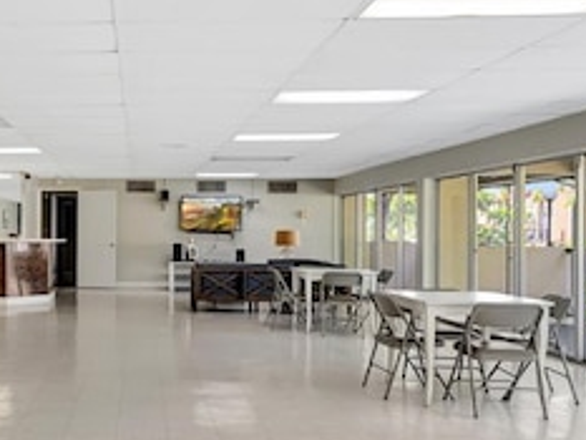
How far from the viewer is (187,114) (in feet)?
23.9

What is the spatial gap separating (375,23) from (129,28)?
1382 mm

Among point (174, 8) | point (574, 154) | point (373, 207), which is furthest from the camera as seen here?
point (373, 207)

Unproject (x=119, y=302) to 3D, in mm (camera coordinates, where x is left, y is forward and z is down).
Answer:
(3173, 13090, 1515)

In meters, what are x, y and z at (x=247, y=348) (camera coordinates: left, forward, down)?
(0.55, 8.36, 1.43)

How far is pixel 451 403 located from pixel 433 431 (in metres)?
0.97

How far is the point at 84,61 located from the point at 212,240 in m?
11.9

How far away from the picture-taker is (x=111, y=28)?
4.11 metres

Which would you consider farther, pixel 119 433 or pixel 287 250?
pixel 287 250

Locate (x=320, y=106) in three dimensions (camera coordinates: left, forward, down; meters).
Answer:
(-0.19, 7.18, -1.05)

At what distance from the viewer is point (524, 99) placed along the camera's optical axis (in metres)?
7.26

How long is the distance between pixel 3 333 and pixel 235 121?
397 centimetres

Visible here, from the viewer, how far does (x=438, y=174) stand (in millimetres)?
11422

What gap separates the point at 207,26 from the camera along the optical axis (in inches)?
165

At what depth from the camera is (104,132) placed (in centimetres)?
837

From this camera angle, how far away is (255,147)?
403 inches

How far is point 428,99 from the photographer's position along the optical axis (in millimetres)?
7015

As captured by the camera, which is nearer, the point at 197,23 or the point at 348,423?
the point at 197,23

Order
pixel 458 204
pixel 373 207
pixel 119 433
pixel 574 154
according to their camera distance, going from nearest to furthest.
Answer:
pixel 119 433, pixel 574 154, pixel 458 204, pixel 373 207

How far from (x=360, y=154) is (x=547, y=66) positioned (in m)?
5.83

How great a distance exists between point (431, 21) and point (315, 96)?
2.27 metres

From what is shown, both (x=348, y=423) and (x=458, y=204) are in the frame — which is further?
(x=458, y=204)

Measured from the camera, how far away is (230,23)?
4.17 m
